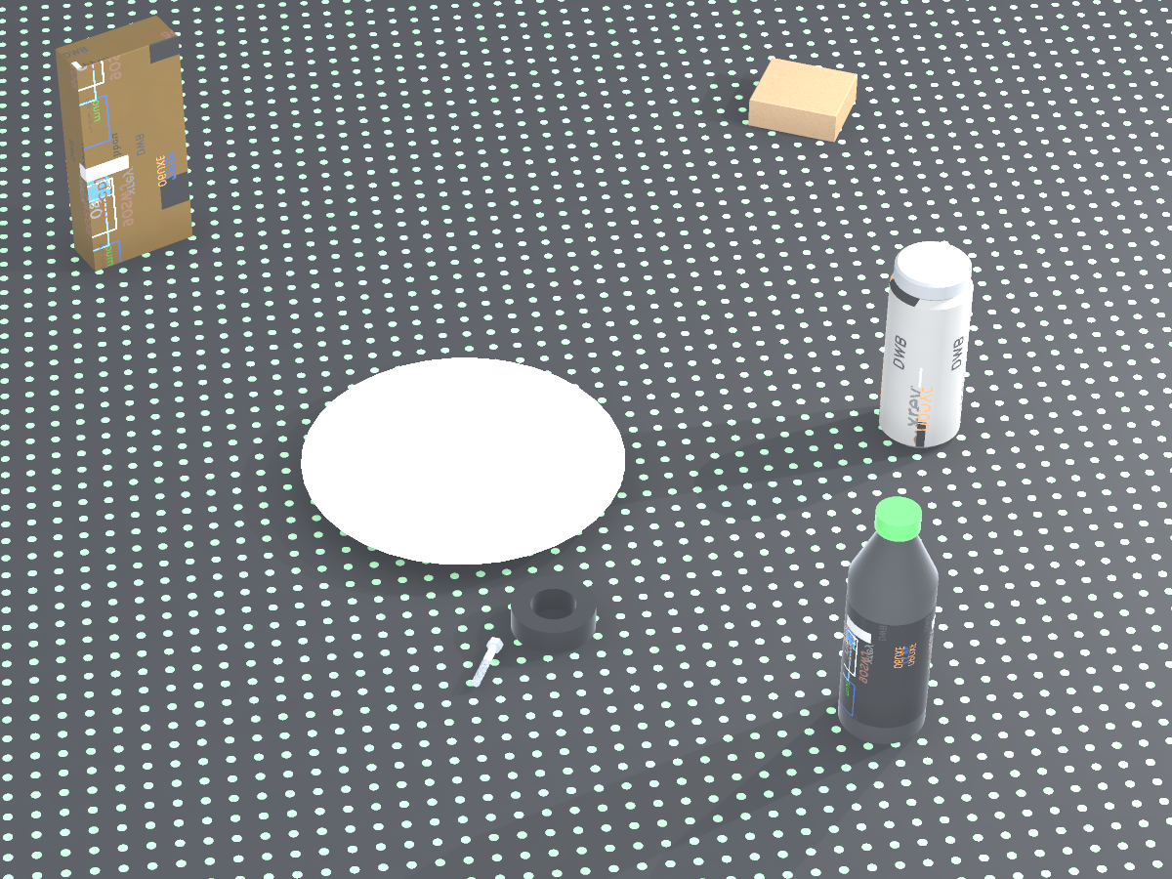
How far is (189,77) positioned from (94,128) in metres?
0.303

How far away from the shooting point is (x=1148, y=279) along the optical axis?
2864 millimetres

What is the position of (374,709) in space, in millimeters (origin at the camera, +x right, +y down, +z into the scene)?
(-144, 184, 2477)

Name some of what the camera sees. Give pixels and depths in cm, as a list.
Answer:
- box (803,100): 300.5 cm
- bottle (889,629): 239.0 cm

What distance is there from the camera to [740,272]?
9.402ft

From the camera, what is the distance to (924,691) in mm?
2446

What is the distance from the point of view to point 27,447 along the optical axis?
8.821 ft

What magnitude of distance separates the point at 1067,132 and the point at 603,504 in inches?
24.98

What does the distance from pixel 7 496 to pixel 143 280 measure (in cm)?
27.2

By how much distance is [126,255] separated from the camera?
2.865 m

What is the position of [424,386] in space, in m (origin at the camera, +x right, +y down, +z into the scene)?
(-0.121, -0.040, 2.729)

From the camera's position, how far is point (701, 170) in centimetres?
297.2

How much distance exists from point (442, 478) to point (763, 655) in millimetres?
292

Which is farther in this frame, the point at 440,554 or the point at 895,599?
the point at 440,554

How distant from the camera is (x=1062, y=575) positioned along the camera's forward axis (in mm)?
2591

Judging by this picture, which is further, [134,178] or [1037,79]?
[1037,79]

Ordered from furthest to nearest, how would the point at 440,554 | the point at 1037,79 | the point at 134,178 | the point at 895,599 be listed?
the point at 1037,79
the point at 134,178
the point at 440,554
the point at 895,599

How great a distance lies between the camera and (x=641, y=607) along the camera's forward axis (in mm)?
2559
